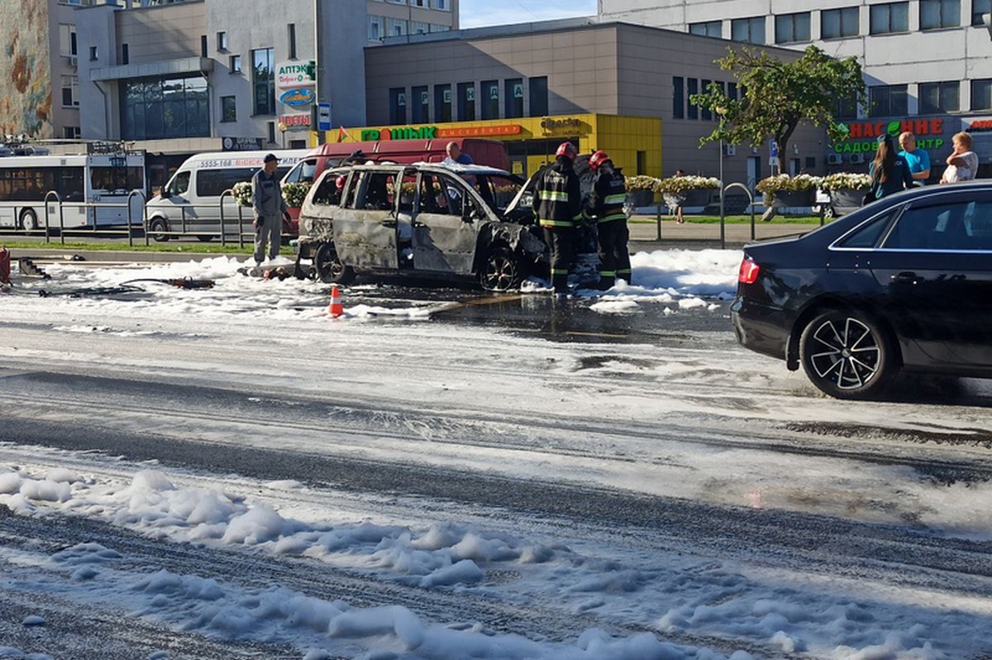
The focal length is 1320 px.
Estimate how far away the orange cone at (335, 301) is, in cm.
1507.0
